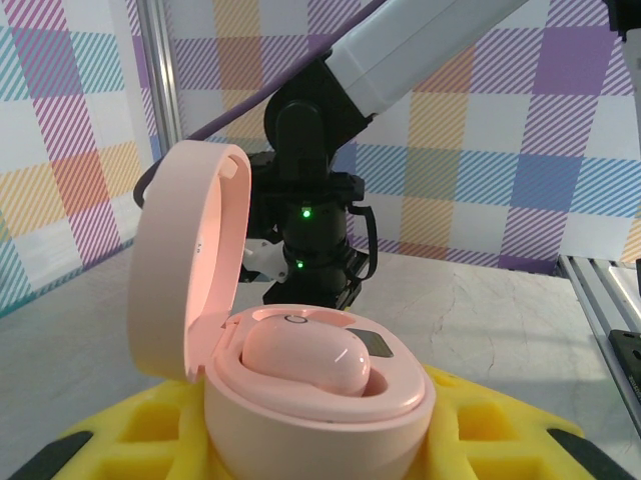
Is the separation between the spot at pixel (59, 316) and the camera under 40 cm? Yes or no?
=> no
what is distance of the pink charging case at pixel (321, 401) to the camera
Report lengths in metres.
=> about 0.053 m
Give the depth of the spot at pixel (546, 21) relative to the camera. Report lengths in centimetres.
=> about 53.8 cm
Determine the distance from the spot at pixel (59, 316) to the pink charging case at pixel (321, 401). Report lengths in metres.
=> about 0.568 m
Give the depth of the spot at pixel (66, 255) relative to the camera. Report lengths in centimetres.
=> about 62.0 cm
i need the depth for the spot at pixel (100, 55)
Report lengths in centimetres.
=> about 64.1 cm
